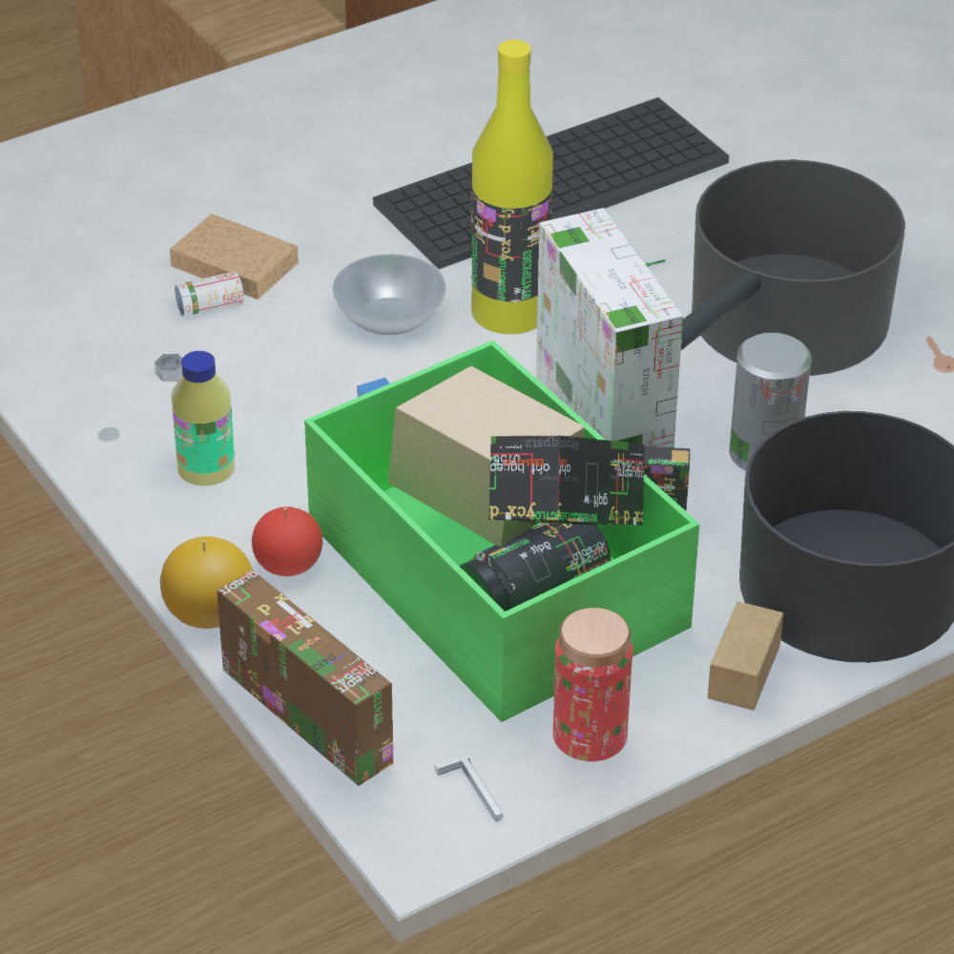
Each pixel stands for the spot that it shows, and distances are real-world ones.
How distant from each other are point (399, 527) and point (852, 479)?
42.9cm

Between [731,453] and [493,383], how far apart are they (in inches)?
10.19

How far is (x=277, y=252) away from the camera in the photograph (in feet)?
8.934

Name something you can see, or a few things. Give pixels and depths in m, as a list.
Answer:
- keyboard [581,176]: 2.836 m

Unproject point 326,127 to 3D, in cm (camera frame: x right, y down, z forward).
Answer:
(-16.1, -37.5, 293.2)

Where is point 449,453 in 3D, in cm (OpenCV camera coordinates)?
(-2.3, -2.0, 232.2)

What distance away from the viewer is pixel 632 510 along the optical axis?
2.294 metres

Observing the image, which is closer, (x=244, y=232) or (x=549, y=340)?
(x=549, y=340)

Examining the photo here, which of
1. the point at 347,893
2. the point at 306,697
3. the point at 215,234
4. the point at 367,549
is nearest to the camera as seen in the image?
the point at 306,697

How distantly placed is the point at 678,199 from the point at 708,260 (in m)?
0.256

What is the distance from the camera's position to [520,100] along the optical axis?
251.4 cm

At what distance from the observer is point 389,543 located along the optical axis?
2322 mm

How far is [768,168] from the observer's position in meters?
2.689

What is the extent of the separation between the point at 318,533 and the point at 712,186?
564 millimetres

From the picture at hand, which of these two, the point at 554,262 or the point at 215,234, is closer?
the point at 554,262

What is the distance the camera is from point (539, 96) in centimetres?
297.9

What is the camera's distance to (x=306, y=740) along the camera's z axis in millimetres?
2249

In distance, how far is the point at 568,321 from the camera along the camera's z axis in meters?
2.446
